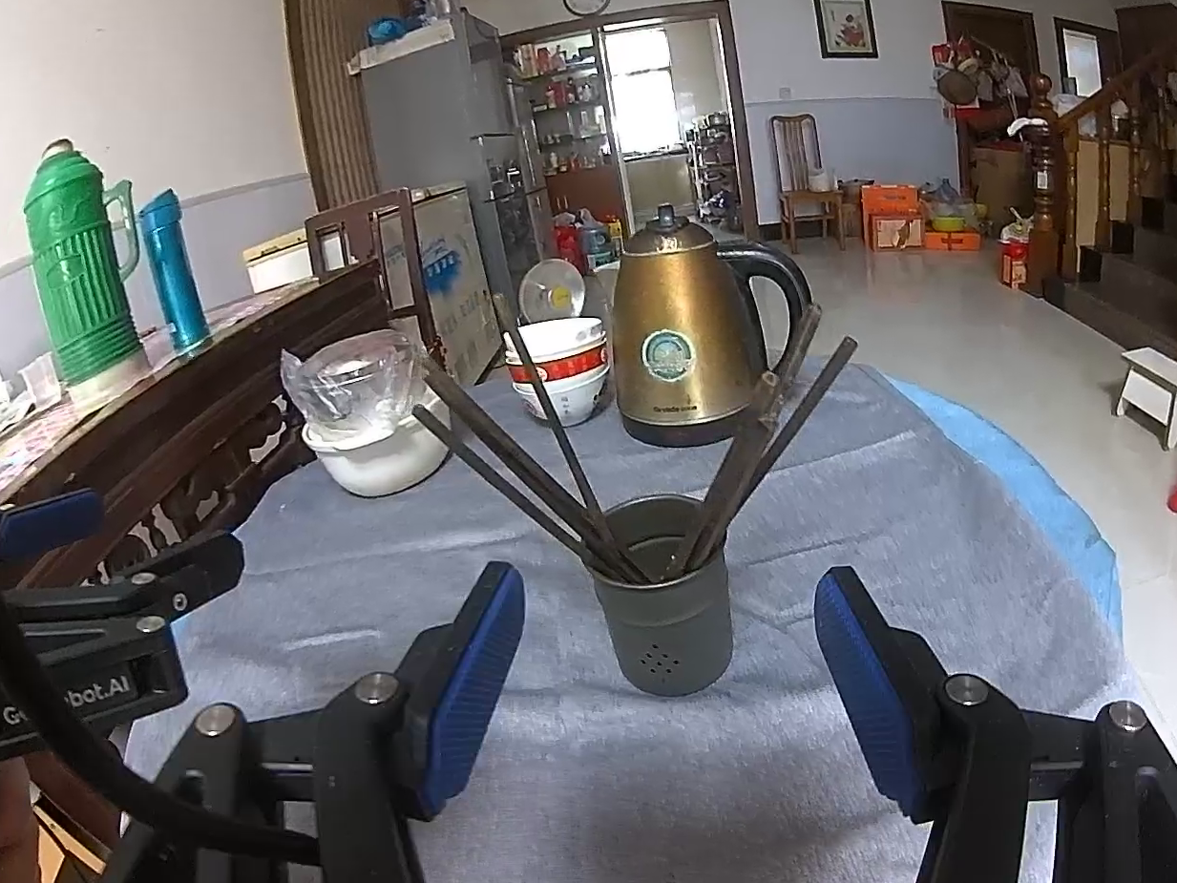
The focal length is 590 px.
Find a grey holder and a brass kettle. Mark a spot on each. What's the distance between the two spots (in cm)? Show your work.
Grey holder: pixel (670, 635), depth ~ 30.5 cm
Brass kettle: pixel (686, 337), depth ~ 56.1 cm
Difference in the image plane ~ 19.7 cm
Depth difference = 56.1 - 30.5 = 25.6 cm
Straight-line distance = sqrt(difference in the image plane**2 + depth difference**2) = sqrt(19.7**2 + 25.6**2) = 32.3 cm
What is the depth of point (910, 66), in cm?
387.2
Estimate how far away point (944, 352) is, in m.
2.23
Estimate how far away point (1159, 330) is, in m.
1.80
